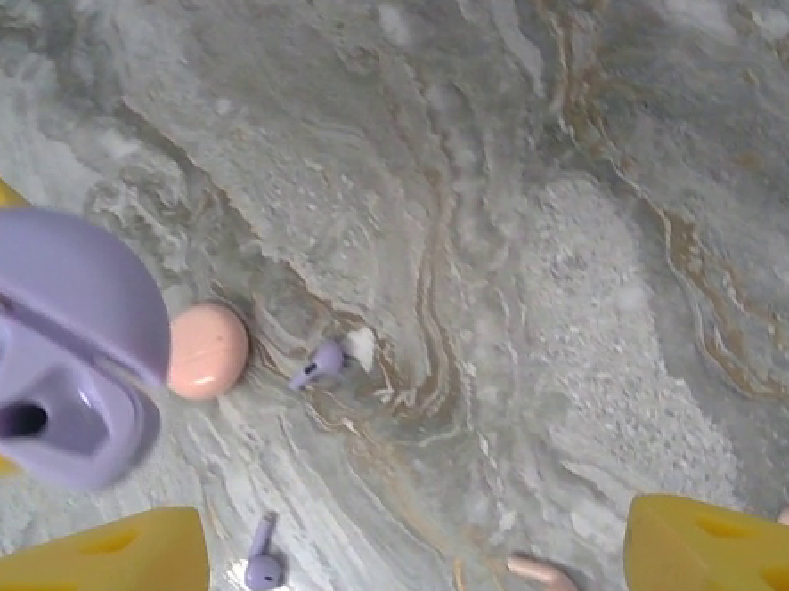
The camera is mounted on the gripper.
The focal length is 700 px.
1. To touch the lilac earbud seen at (264, 575), would the camera have to travel farther than the lid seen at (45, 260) is from it?
Options: yes | no
yes
2. If a radar at the camera scanned the scene, which of the lilac earbud seen at (264, 575) or the lid would give the shorter echo delay?
Options: the lid | the lilac earbud
the lid
3. Measuring sideways from the lid, which edge of the frame, left or right, could a ruler reach only in the longest distance?
Options: left | right
right
4. Suppose a fan blew on the lid from the side that faces away from the centre of the picture. Which way would it get pushed, right or left?
Options: right | left
right
